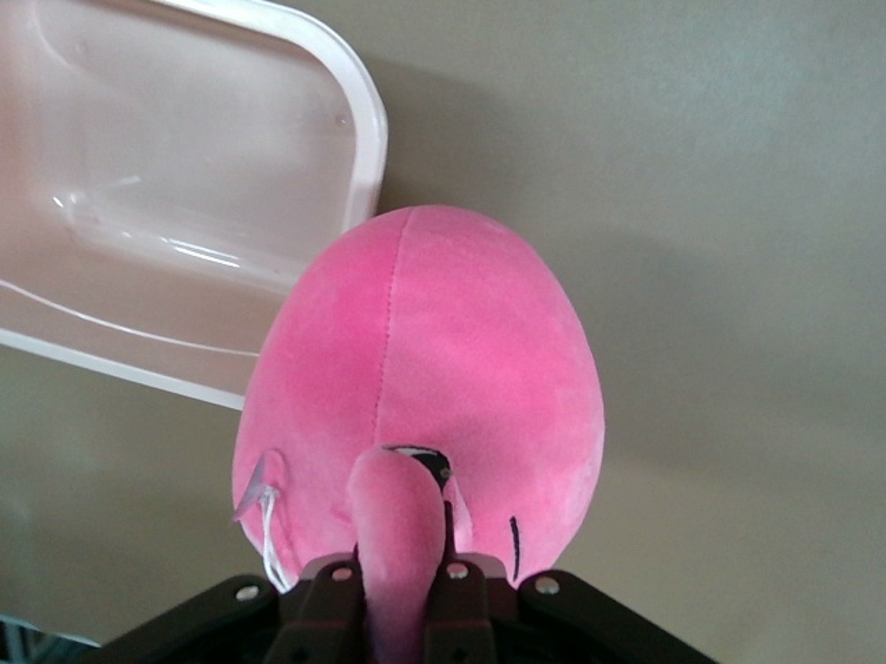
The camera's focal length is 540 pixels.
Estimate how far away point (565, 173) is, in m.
0.398
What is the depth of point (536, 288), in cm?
20.5
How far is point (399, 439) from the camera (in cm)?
16.4
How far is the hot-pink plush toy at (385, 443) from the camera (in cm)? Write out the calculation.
Physical size ~ 14.4 cm
Edge pixels: (251, 540), (573, 310)
Apparent size = sqrt((573 - 251)**2 + (540 - 310)**2) = 396 px
Depth = focal length * physical size / apparent size = 540 * 14.4 / 396 = 19.6 cm
